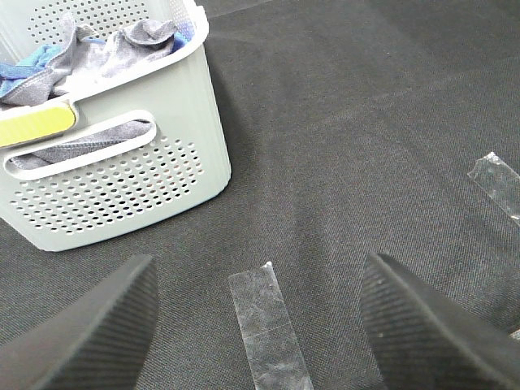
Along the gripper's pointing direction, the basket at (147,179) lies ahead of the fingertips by 0.26 m.
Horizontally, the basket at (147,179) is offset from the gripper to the left.
